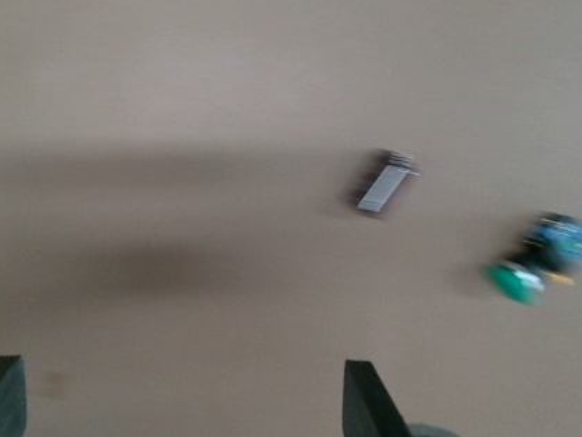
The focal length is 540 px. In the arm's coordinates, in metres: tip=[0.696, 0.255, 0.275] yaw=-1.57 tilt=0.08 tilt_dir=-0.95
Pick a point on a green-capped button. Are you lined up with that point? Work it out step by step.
Green-capped button: pixel (536, 262)
Spot straight below the gripper: (185, 223)
Gap right in the picture: about 0.287 m
Gap up in the picture: about -0.036 m
Picture right, in the arm's axes = (cos(yaw), sin(yaw)) = (cos(-1.57), sin(-1.57)) = (0.001, -1.000)
Picture up, in the arm's axes = (-sin(yaw), cos(yaw)) = (1.000, 0.001)
Move = gap right * picture right + gap up * picture up = 0.287 * (0.001, -1.000) + (-0.036) * (1.000, 0.001) = (-0.036, -0.287) m
Goal = tip + move = (0.696, 0.255) + (-0.036, -0.287) = (0.660, -0.032) m
Distance to move = sqrt((-0.036)^2 + (-0.287)^2) = 0.289 m
Lined up (within 0.02 m)? 0.289 >= 0.02, so no
